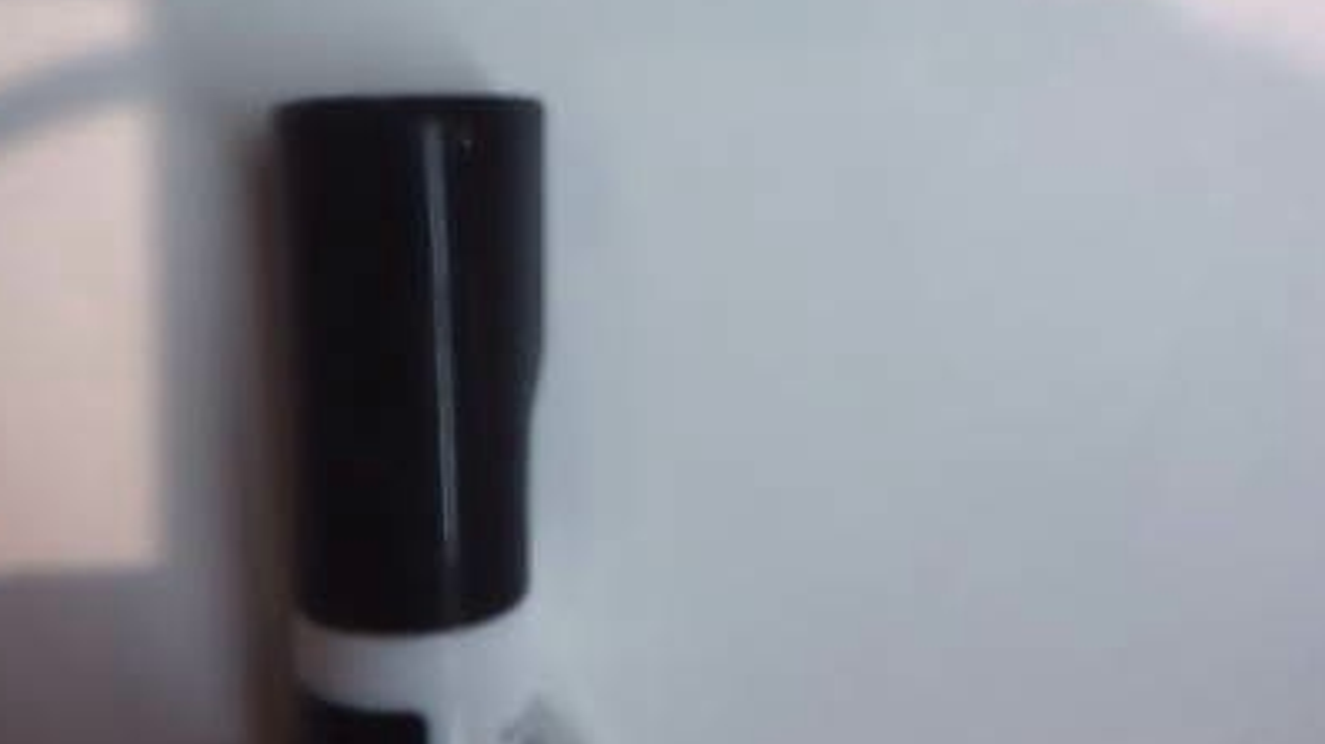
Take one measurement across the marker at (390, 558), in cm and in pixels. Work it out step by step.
Actual size ≈ 1.3 cm
Endpoints: (298, 558), (525, 558)
Apparent size = 525 − 298 = 227 px
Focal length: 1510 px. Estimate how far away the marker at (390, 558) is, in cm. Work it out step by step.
Distance from the camera = focal length × actual size / apparent size = 1510 × 1.3 / 227 = 8.6 cm
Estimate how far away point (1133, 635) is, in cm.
9.7
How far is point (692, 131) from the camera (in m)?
0.091
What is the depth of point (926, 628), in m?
0.097
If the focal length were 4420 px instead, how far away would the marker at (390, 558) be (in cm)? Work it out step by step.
Distance from the camera = focal length × actual size / apparent size = 4420 × 1.3 / 227 = 25.3 cm
